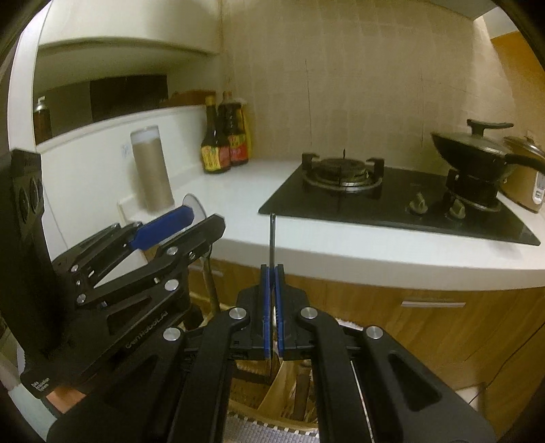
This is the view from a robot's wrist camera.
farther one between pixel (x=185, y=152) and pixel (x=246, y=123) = Pixel (x=246, y=123).
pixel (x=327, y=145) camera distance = 76 cm.
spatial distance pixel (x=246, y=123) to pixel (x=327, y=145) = 33 cm.
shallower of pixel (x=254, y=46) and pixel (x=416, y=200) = Pixel (x=416, y=200).
